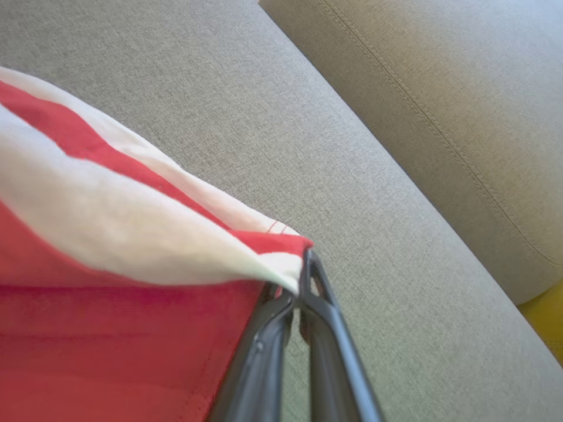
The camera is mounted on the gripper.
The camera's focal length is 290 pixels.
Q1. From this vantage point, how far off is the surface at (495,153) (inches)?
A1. about 11.0 inches

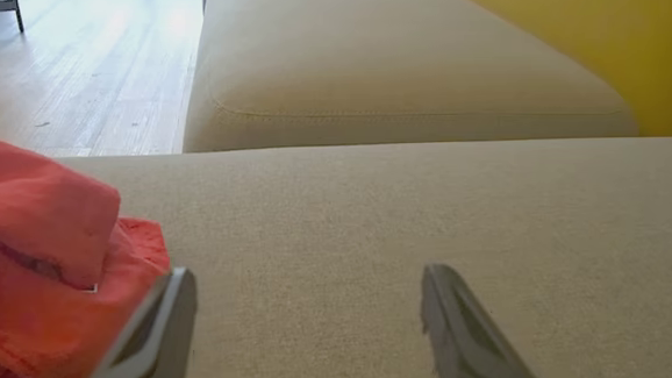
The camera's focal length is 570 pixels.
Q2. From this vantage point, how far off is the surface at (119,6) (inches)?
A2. about 94.4 inches

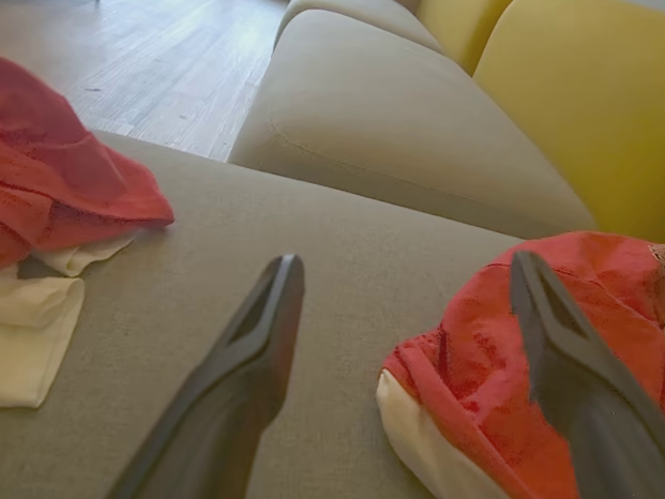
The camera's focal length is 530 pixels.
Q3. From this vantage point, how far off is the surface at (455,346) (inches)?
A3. about 11.3 inches

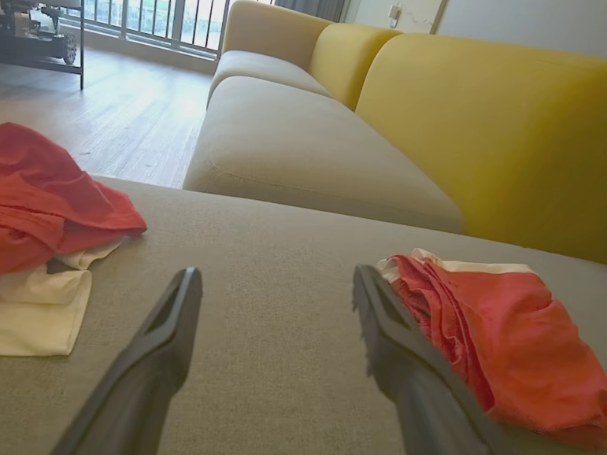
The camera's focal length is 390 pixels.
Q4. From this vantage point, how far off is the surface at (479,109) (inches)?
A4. about 35.0 inches

